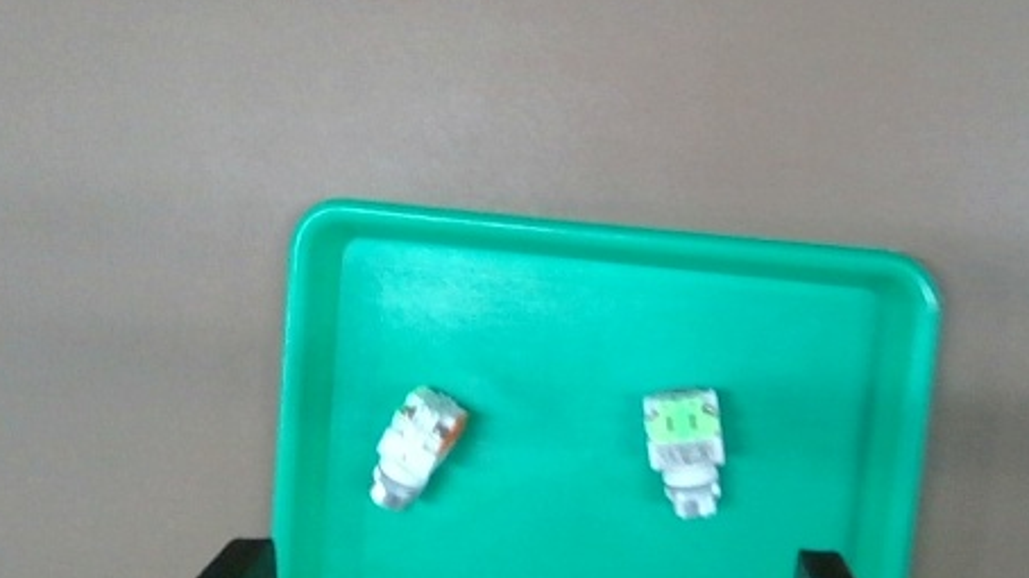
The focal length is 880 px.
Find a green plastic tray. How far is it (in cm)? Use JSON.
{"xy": [542, 565], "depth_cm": 48.8}
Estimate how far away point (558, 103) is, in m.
0.471
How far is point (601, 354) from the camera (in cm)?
47.5
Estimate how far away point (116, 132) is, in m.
0.503
